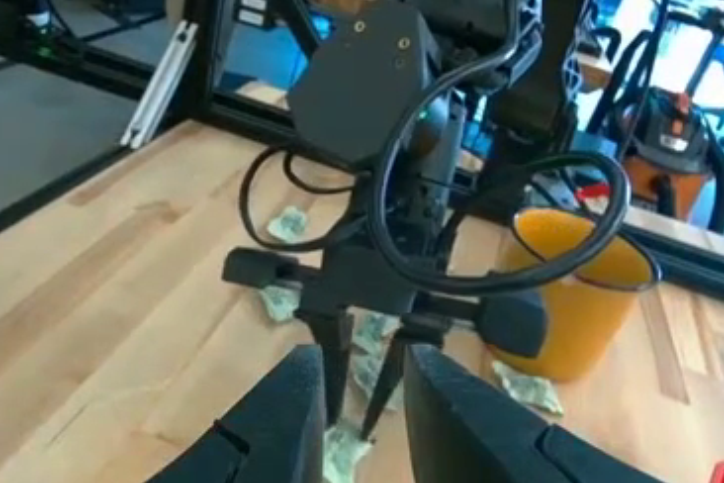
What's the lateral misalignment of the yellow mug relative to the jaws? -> 7.1 inches right.
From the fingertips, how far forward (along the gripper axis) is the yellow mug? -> 12.6 inches.
